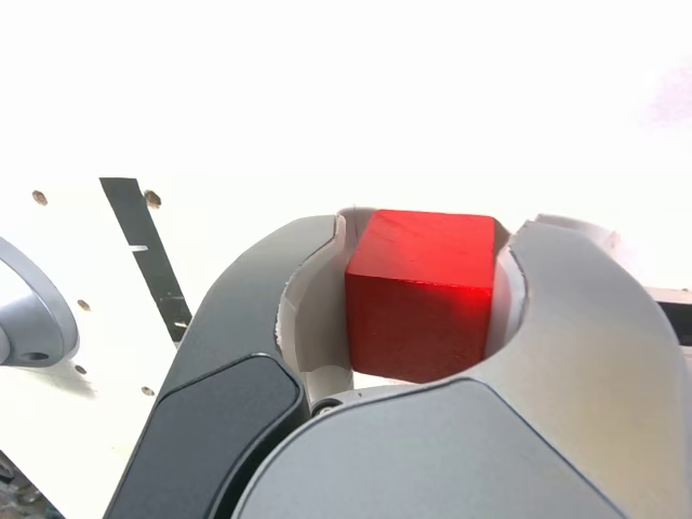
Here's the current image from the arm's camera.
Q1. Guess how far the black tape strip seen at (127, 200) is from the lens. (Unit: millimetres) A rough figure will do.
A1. 182

